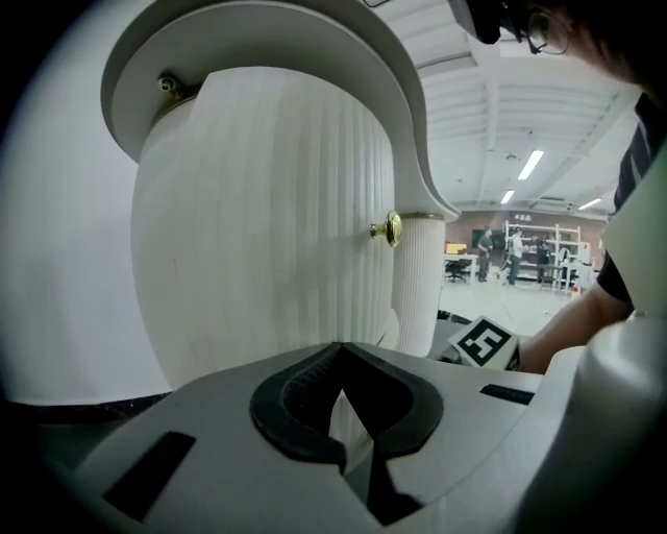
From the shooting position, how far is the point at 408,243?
0.644 m

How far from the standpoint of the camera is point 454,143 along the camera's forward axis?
6.785 ft

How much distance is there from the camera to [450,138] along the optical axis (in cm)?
196.5

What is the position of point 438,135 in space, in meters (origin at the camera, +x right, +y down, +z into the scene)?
(1.785, -2.329, 1.983)

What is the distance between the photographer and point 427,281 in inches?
25.02

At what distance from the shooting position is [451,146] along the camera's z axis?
2177mm

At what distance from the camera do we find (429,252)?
621mm

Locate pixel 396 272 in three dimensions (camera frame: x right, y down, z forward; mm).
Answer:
(273, 24, 690)

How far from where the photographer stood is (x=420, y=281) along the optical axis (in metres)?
0.642

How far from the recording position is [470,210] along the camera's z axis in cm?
468.4

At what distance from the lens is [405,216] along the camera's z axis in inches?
25.33

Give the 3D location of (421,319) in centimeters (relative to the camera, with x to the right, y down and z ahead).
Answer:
(39.4, 24.3, 65.9)
